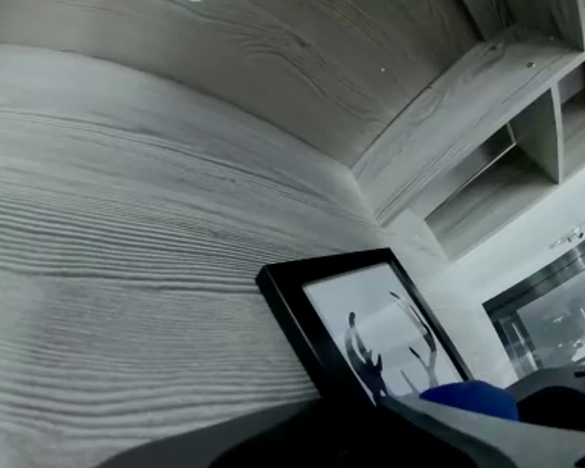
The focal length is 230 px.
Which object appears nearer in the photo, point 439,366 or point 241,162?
point 439,366

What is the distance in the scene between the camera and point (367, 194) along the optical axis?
1.064ft

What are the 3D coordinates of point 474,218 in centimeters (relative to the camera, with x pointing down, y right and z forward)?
(-5.2, 37.3, 39.4)

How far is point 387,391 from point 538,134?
1.502 ft

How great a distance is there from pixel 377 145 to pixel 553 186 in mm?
349

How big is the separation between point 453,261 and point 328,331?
1.453ft

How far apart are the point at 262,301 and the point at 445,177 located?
1.520 feet

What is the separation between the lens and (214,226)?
14.0 cm

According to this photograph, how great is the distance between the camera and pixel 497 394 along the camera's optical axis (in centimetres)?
6.4

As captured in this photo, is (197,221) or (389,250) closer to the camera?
(197,221)

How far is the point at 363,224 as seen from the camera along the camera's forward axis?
0.259 metres

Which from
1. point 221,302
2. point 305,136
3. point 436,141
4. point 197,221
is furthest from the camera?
point 305,136

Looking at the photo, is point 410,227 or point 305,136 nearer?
point 305,136

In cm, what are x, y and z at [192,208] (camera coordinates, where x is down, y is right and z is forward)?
(-1.6, -5.9, 14.2)

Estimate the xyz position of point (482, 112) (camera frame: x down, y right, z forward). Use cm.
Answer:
(-15.4, 19.9, 20.1)

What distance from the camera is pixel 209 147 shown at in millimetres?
197

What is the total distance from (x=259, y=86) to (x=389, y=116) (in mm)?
181

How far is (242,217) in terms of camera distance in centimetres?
15.9

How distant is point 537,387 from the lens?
0.071 metres

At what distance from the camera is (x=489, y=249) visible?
1.253 ft

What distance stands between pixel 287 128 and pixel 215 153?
0.154m

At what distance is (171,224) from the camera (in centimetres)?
12.5

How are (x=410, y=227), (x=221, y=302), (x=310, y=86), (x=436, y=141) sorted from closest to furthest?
(x=221, y=302), (x=436, y=141), (x=310, y=86), (x=410, y=227)
